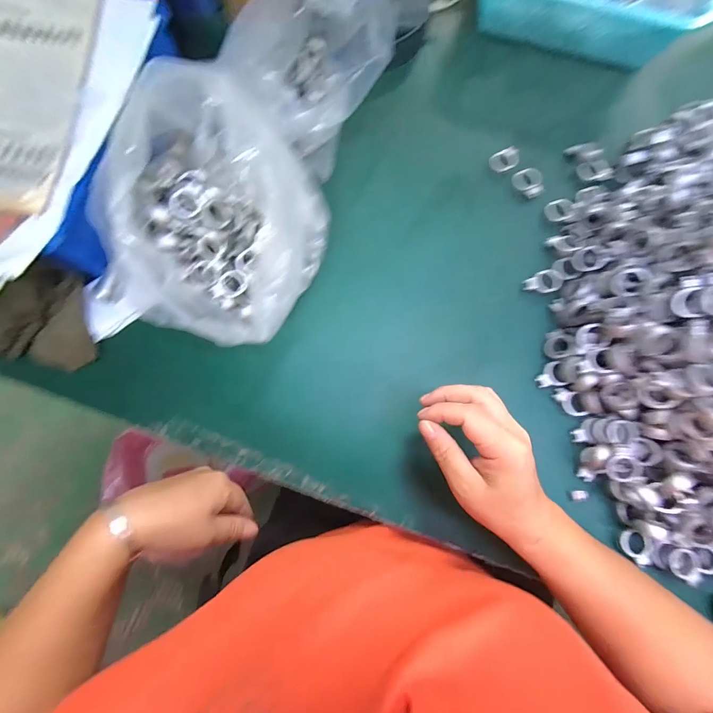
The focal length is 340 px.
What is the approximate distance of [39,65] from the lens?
31.0 centimetres

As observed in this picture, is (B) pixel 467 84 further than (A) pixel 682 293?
Yes

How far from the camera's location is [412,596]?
21.2 cm

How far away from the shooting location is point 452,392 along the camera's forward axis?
0.270 m

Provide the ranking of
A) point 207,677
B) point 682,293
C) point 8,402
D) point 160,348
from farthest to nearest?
point 8,402 > point 160,348 > point 682,293 > point 207,677

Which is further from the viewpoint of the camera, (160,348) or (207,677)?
(160,348)

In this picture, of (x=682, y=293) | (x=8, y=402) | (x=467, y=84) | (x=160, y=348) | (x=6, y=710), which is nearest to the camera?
(x=6, y=710)

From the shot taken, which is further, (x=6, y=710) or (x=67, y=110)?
(x=67, y=110)

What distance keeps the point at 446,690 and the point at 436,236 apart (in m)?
0.379

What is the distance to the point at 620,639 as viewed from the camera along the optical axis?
23.1cm

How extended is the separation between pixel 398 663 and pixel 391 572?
2.48 inches

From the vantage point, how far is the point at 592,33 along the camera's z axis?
0.397 m

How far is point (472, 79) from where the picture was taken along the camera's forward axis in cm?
42.2

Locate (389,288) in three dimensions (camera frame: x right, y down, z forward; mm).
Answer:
(39, -79, 391)

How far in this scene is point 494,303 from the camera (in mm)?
370

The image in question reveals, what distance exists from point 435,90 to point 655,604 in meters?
0.548

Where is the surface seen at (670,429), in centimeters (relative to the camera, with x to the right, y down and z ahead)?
(27.0, 6.2, 28.9)

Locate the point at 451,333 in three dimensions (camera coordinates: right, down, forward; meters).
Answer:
(0.109, -0.026, 0.386)

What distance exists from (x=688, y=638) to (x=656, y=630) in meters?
0.019

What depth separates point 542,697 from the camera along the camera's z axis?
16.9cm

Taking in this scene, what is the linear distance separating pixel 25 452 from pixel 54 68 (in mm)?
1289

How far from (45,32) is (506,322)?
1.712ft

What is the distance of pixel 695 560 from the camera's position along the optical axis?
296 mm
